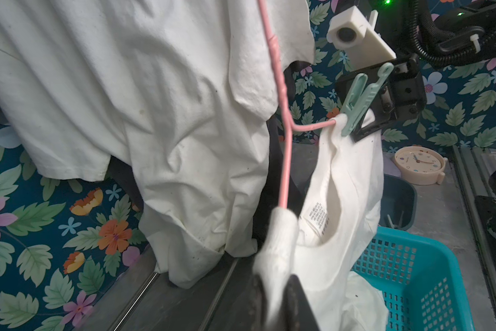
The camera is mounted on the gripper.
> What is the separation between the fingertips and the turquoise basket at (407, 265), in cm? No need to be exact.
40
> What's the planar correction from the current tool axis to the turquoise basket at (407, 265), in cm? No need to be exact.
23 right and 25 down
